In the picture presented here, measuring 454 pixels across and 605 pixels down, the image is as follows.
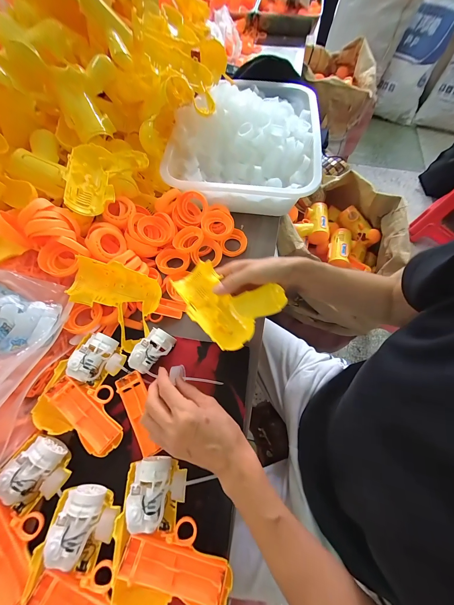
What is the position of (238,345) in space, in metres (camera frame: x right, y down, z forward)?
(0.014, 0.056, 0.305)

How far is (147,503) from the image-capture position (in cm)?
26.0

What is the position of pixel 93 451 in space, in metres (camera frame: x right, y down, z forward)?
(-0.171, 0.190, 0.297)

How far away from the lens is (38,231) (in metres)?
0.340

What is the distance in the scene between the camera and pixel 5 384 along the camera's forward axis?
0.968ft

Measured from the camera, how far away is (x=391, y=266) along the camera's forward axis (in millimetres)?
562

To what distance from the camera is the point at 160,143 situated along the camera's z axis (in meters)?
0.468

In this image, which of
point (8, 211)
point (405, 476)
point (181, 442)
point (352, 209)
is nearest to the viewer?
point (405, 476)

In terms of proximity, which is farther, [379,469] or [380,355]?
[380,355]

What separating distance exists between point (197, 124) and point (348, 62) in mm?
1228

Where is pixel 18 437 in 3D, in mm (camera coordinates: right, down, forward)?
(-266, 172, 298)

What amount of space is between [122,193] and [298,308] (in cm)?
48.8

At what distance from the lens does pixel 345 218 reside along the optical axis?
2.342 ft

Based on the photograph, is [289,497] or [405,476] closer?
[405,476]

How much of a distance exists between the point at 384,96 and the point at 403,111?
203 millimetres

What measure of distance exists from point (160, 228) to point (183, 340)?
218 millimetres

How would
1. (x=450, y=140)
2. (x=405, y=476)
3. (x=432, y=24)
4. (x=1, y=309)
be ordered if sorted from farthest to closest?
1. (x=450, y=140)
2. (x=432, y=24)
3. (x=1, y=309)
4. (x=405, y=476)

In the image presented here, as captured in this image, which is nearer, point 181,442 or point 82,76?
point 181,442

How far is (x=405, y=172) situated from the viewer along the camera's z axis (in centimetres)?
147.6

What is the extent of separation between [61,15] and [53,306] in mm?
584

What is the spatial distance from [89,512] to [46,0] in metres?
0.853

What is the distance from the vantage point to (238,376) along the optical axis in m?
0.357

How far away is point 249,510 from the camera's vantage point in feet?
0.788
